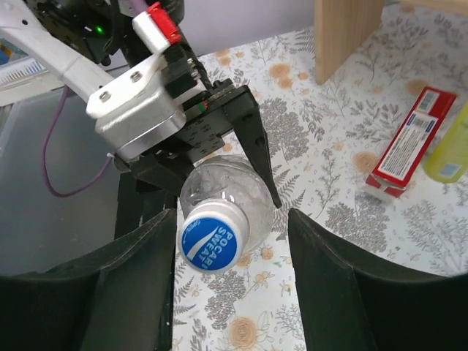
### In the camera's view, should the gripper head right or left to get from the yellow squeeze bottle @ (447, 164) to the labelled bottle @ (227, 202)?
Left.

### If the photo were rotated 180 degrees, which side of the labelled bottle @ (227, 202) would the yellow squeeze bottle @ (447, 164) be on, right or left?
Left.

